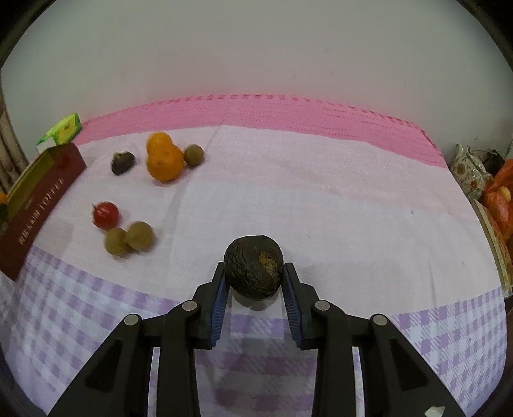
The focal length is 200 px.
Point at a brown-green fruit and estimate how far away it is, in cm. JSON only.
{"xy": [193, 155], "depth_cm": 19.8}
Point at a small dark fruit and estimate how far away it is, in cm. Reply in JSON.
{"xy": [122, 162], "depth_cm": 20.2}
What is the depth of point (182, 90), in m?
0.359
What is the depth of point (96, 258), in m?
0.136
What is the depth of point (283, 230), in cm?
15.8
